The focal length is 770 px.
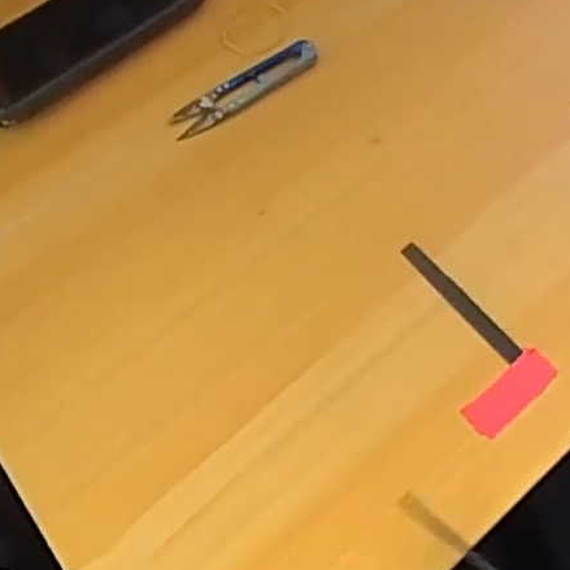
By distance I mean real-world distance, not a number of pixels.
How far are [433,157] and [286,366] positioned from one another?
0.152 m

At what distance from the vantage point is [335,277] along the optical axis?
0.419 m

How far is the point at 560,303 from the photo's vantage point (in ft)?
1.283

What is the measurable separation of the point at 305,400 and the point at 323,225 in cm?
10.2

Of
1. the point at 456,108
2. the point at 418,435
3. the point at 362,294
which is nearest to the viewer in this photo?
the point at 418,435

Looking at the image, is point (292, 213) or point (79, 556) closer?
point (79, 556)

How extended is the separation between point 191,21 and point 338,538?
0.341m

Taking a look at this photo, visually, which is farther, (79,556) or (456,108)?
(456,108)

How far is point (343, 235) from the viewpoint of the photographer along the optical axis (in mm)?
431

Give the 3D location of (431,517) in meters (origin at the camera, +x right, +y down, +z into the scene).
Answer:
(0.066, 0.101, 0.347)

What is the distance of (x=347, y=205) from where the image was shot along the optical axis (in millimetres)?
439

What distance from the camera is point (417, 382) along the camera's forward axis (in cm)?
38.6

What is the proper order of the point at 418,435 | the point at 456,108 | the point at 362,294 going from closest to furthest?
the point at 418,435
the point at 362,294
the point at 456,108

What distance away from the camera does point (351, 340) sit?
0.403 meters

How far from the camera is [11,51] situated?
0.688 meters

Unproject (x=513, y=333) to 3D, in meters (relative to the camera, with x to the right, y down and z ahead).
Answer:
(0.117, 0.024, 0.387)

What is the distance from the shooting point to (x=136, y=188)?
0.469 metres

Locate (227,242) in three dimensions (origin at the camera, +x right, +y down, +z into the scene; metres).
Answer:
(-0.031, -0.025, 0.439)

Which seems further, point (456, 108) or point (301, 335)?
point (456, 108)

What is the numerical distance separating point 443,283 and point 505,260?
0.037 m

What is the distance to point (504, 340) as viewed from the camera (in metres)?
0.386

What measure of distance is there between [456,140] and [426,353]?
13.8 centimetres

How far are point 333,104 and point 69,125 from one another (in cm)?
16.5
